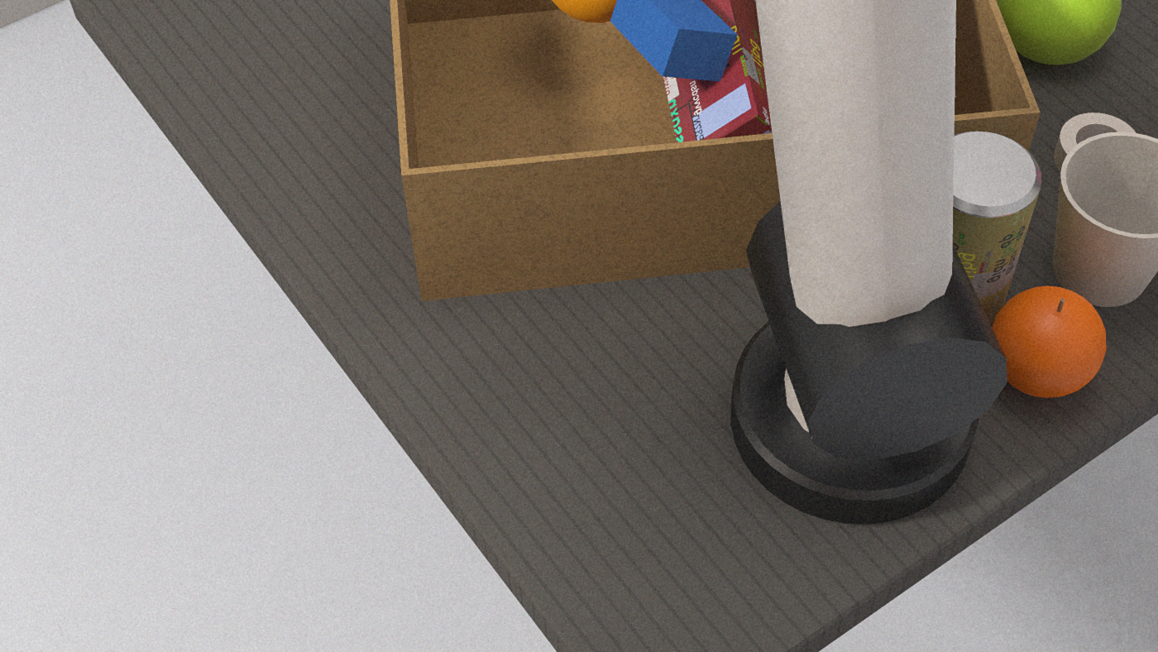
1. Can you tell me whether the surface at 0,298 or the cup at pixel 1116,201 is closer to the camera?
The cup at pixel 1116,201
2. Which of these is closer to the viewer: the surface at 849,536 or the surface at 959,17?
The surface at 849,536
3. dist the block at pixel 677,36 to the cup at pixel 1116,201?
12.0 inches
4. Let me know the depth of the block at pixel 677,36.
38.5 inches
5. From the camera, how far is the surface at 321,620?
68.6 inches
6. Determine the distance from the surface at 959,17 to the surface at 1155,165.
6.6 inches
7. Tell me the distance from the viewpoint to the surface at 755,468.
37.1 inches
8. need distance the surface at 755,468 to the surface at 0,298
53.4 inches
